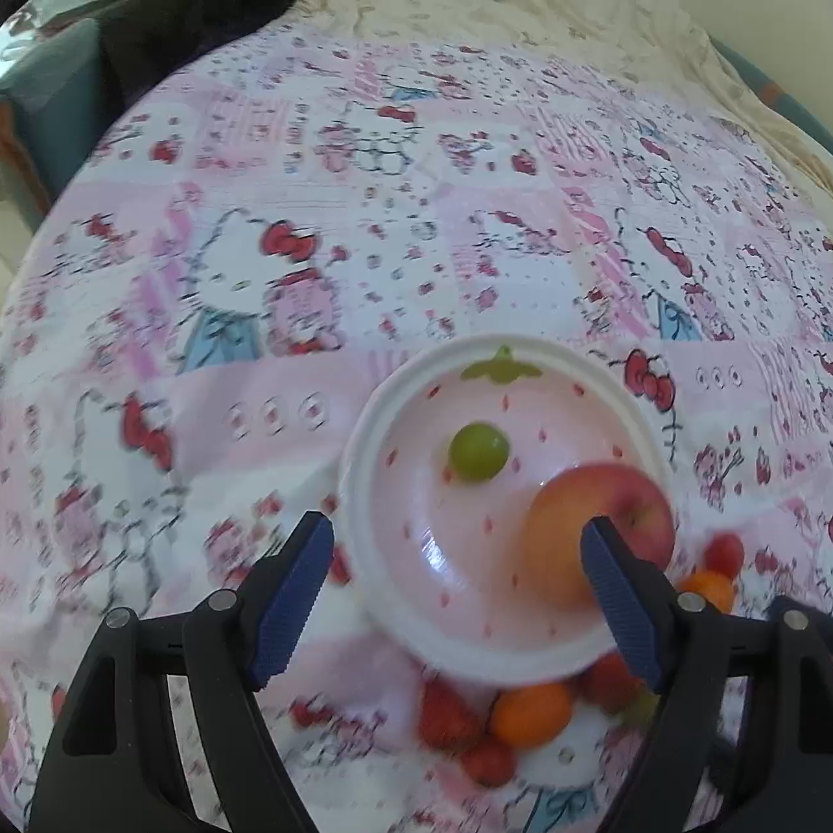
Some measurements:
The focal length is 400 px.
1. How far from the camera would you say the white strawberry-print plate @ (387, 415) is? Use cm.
Around 20.8 cm.
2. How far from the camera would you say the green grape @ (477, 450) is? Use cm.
Around 20.9 cm.
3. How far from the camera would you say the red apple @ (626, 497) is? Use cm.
Around 17.2 cm.
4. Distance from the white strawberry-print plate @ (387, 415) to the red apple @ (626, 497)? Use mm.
Around 127 mm.
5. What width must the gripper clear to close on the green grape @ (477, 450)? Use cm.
Around 3.4 cm.
